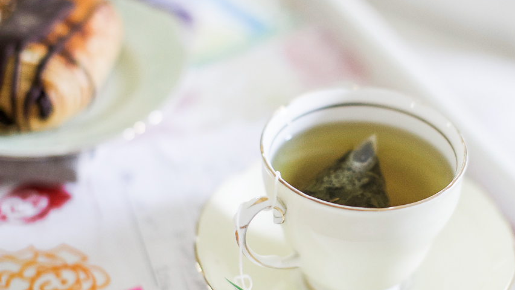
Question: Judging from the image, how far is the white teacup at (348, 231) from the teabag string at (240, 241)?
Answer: Estimated: 5.0 cm.

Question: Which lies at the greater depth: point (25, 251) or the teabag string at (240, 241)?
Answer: That would be point (25, 251).

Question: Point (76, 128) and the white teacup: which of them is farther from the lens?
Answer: Point (76, 128) is deeper.

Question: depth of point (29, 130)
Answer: It's about 54.5 cm away.

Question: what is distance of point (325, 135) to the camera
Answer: Approximately 46.4 cm.

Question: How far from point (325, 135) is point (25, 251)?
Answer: Estimated: 16.2 cm.

